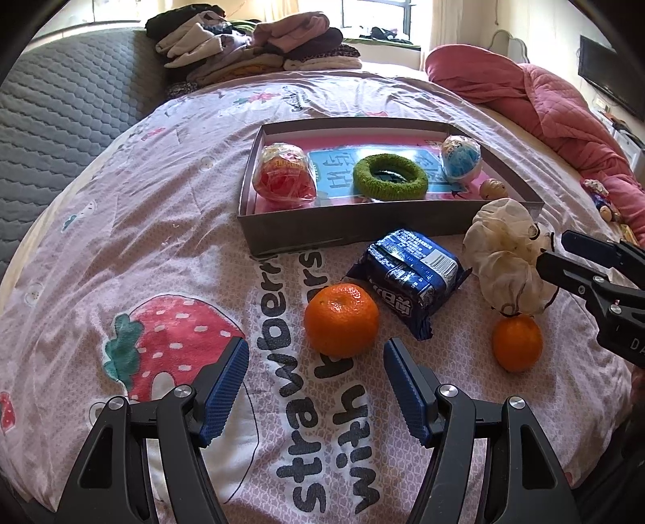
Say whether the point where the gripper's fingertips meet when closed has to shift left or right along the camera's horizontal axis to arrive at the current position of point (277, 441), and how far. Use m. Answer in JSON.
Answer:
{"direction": "left", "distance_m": 0.020}

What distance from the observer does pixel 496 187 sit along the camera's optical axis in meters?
0.19

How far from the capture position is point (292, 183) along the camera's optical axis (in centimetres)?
18.5

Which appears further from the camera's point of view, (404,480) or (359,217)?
(359,217)

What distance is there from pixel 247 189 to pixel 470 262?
0.18m

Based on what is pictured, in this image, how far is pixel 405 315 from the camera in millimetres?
139

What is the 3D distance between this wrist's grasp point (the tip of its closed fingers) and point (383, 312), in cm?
4.6

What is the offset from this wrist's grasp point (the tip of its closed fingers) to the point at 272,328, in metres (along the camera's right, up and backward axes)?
(-0.027, 0.004, -0.015)

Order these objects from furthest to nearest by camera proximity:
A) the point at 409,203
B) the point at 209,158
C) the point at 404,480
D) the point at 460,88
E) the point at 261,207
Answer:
1. the point at 460,88
2. the point at 209,158
3. the point at 261,207
4. the point at 409,203
5. the point at 404,480

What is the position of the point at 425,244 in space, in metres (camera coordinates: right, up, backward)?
(0.070, 0.021, -0.153)

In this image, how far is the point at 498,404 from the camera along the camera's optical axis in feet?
0.21

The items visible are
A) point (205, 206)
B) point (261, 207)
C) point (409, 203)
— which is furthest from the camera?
point (205, 206)

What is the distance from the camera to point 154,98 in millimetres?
727

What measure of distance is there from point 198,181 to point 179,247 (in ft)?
0.34

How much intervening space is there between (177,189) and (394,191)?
0.777 ft

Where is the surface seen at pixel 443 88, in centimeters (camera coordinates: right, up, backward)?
(37.7, 56.7, -52.1)

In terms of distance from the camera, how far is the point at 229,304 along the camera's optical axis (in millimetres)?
155

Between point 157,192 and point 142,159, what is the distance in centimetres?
18.7

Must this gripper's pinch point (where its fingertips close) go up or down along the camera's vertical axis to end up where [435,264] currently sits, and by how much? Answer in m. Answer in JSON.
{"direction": "up", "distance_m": 0.042}

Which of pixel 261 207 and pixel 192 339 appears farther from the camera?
pixel 261 207

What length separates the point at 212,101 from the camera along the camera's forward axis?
51.2cm

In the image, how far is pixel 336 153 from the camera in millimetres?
284

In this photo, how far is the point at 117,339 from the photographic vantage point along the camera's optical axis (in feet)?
0.43

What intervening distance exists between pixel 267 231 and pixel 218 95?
2.265 ft

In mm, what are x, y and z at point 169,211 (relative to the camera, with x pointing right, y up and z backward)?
(-157, 68, -222)

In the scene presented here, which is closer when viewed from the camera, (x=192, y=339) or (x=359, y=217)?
(x=192, y=339)

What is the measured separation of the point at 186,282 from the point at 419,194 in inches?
8.11
